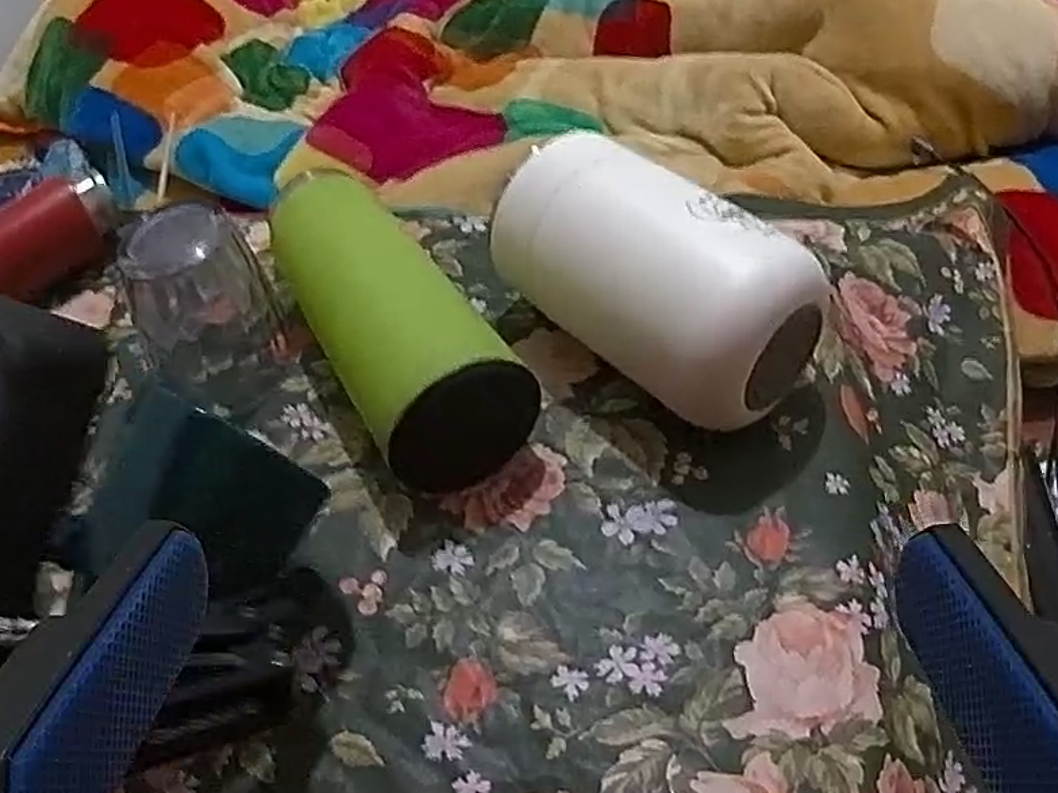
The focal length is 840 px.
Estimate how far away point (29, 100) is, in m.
0.82
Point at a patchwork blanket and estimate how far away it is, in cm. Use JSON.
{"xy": [227, 45], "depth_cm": 83.5}
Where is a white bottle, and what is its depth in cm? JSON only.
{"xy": [700, 301], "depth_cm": 29.6}
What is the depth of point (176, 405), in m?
0.24
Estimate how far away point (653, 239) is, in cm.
31.4
